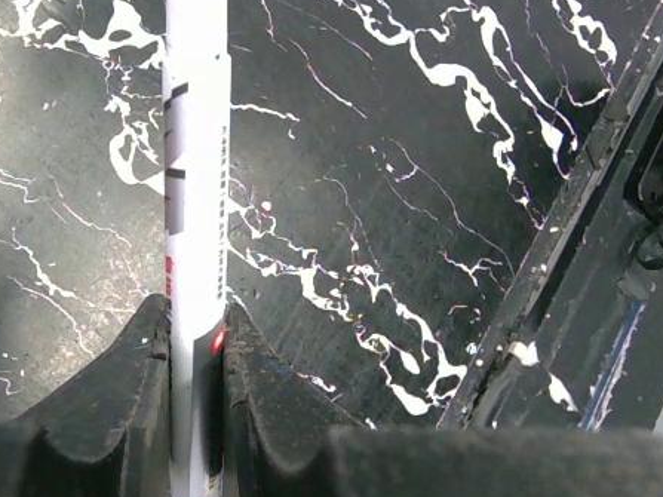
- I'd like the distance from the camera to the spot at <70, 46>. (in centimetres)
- 23.3 centimetres
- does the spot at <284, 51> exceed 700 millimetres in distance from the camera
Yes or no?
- no
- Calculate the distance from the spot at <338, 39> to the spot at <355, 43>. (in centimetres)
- 1.0 centimetres
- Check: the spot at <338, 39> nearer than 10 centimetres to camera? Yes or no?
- no
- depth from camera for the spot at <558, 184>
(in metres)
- 0.401 metres
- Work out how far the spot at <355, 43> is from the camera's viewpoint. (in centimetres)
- 31.5 centimetres
